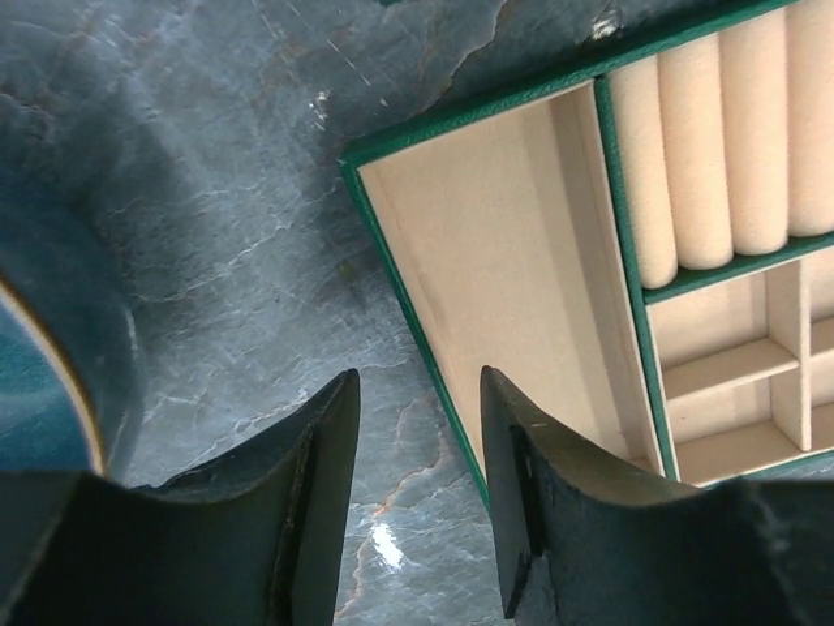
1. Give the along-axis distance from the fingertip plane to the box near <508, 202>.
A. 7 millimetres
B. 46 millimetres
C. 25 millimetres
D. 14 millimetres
B
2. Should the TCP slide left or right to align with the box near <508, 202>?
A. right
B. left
A
